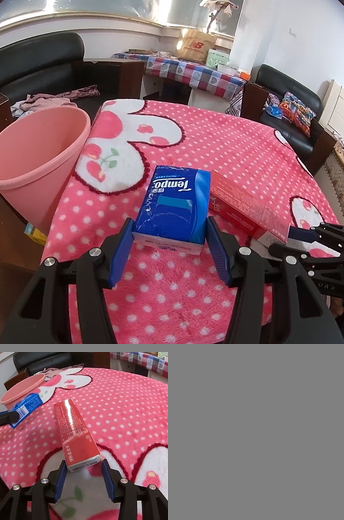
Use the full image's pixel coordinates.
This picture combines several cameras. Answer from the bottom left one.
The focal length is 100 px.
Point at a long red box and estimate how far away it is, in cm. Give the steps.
Position in the image: (72, 430)
Endpoints: (60, 439), (87, 429)
Size in pixels = sqrt((87 - 60)^2 + (439 - 429)^2) = 29 px
True size ≈ 3.8 cm
Distance = focal length * true size / size in pixels = 100 * 3.8 / 29 = 13.1 cm
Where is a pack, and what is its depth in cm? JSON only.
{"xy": [30, 403], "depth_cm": 14.5}
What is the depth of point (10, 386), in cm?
48.3
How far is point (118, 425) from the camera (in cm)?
16.4
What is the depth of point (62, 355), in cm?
85.1
